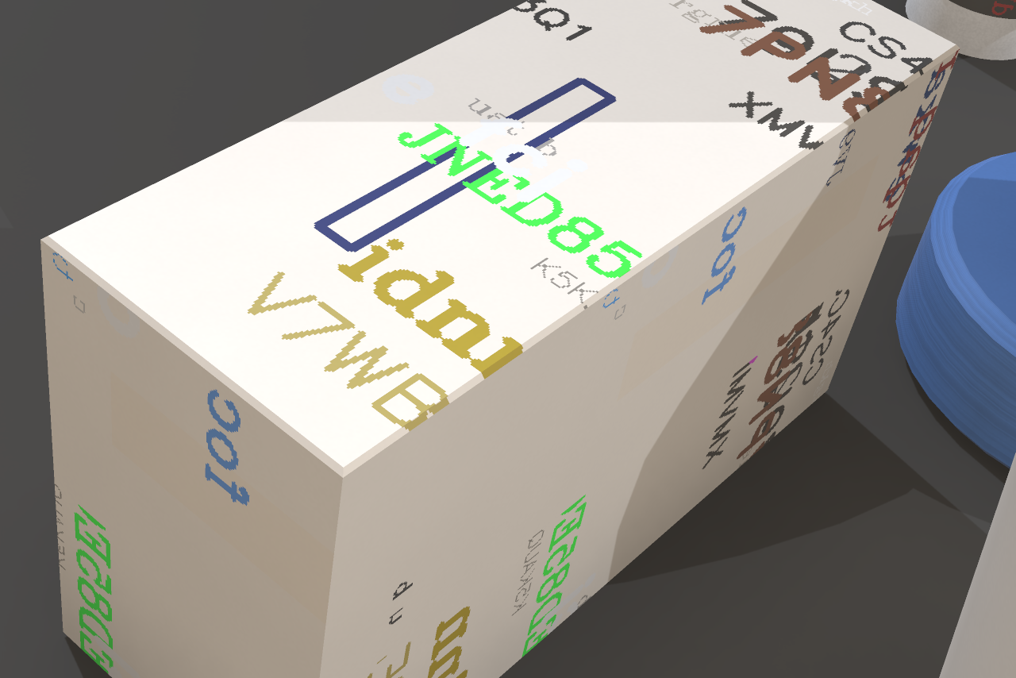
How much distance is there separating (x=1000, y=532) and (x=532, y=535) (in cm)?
8.2

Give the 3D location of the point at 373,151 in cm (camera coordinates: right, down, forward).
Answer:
(-2.2, -3.1, 27.0)

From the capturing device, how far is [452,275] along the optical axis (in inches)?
9.85

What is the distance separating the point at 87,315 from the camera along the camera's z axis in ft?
0.80

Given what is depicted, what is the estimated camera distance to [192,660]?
0.28 m

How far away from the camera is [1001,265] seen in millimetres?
377

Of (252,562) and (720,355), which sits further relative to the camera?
(720,355)

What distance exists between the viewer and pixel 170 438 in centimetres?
24.5

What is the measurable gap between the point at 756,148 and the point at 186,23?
22.9 cm

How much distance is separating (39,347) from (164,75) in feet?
0.36

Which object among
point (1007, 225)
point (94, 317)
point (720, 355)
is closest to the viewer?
point (94, 317)

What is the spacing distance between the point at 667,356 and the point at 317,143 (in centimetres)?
7.2

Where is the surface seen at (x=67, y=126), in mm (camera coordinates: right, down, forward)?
(-113, -54, 421)

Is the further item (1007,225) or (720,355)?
(1007,225)

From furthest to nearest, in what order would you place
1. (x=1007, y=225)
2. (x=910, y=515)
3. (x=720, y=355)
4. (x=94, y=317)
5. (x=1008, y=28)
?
(x=1008, y=28), (x=1007, y=225), (x=910, y=515), (x=720, y=355), (x=94, y=317)

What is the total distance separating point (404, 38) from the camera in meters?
0.47

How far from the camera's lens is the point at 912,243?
0.44m

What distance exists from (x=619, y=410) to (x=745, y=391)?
0.06m

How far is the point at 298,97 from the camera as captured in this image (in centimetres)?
44.6

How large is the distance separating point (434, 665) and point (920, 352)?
0.529ft

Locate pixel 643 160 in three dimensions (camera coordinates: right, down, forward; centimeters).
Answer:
(2.3, -3.0, 28.0)

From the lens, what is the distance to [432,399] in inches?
9.05
